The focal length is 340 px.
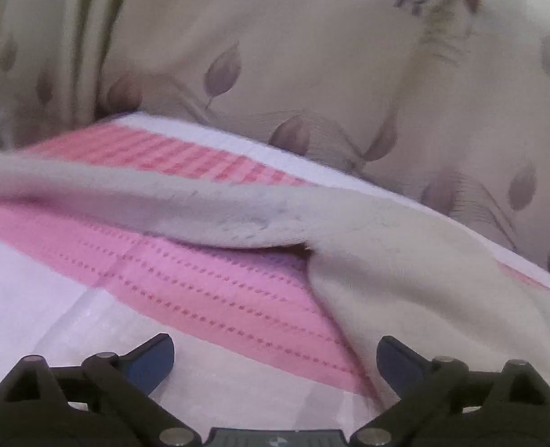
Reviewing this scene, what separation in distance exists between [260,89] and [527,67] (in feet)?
1.384

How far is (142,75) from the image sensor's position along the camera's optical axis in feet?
1.520

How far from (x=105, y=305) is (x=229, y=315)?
6.9 centimetres

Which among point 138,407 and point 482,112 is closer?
point 138,407

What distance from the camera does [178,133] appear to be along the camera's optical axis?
0.464m

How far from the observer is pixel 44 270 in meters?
0.162

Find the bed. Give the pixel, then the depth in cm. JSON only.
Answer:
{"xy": [200, 287], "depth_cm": 19.5}

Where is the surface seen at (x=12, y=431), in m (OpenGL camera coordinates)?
(-0.056, -0.042, -0.043)

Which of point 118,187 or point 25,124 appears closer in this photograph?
point 118,187

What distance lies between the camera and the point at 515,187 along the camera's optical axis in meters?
0.444

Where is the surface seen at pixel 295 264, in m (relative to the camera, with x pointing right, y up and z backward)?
(0.015, -0.030, -0.246)

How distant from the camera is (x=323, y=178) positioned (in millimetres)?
460

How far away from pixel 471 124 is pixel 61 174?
51.0 cm

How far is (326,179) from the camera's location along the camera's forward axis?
0.459 m

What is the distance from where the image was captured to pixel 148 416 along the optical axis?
0.204 ft

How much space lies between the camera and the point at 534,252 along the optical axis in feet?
1.544

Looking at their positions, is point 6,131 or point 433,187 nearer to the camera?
point 433,187

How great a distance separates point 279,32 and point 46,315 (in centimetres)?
45.9
